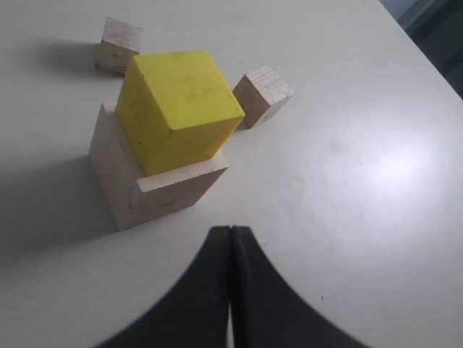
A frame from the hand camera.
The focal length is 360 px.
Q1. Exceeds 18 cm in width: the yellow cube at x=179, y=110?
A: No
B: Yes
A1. A: No

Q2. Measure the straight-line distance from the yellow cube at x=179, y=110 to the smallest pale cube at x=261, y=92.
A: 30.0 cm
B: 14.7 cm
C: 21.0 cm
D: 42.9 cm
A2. C: 21.0 cm

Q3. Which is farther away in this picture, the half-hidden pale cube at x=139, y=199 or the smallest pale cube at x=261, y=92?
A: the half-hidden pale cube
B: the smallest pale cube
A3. B: the smallest pale cube

